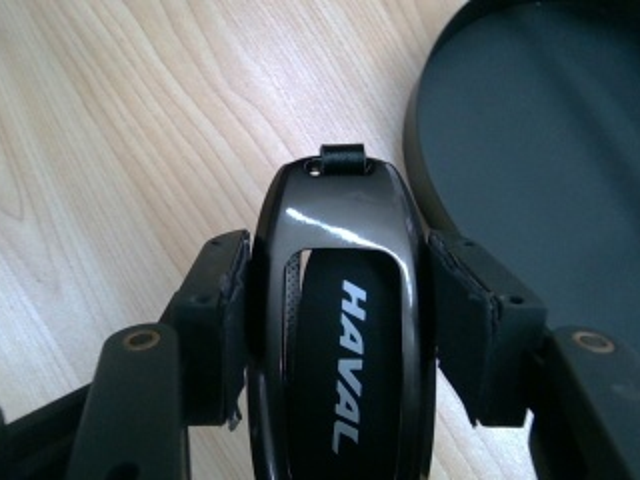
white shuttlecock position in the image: can't see any white shuttlecock
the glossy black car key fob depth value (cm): 8
